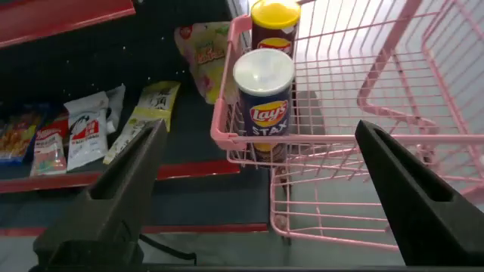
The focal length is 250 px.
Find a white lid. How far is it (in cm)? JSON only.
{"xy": [265, 71], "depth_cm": 27.8}
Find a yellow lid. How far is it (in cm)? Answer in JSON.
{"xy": [274, 13], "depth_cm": 34.0}
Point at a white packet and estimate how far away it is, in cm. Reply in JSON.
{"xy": [86, 109], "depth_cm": 75.8}
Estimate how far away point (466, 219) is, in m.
0.067
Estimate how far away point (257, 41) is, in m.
0.370
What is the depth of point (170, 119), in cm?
70.1
